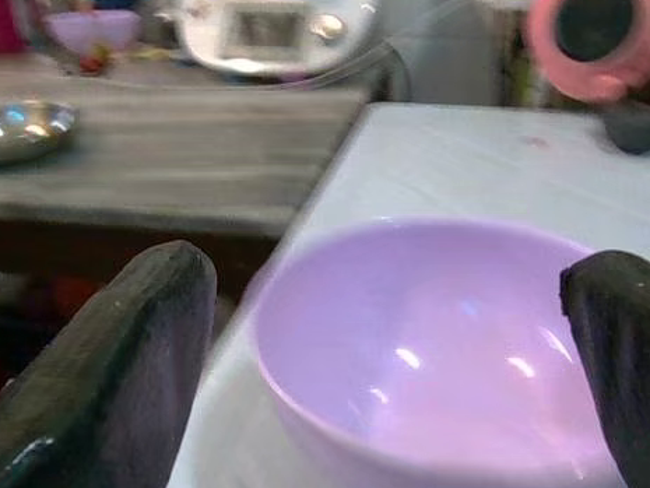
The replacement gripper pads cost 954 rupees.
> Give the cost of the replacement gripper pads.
954 rupees
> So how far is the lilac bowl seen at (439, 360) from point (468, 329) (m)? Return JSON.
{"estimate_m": 0.019}
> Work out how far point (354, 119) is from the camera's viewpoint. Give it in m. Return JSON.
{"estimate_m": 0.644}
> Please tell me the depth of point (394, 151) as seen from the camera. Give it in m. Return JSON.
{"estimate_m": 0.541}
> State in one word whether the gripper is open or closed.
Open
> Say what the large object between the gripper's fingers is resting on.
A white tabletop
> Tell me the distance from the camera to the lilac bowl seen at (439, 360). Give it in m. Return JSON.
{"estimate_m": 0.253}
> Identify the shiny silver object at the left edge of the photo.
It is a shiny metal dish.
